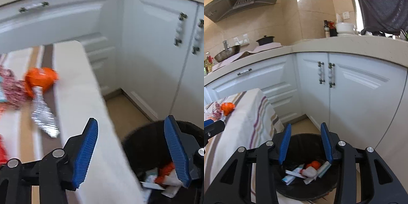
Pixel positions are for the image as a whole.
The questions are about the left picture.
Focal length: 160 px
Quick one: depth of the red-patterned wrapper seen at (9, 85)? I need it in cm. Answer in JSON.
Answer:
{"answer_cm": 23.8}
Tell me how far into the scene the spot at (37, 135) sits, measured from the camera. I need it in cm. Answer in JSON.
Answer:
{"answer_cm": 20.1}
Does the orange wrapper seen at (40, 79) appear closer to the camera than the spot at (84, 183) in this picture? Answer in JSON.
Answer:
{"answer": false}
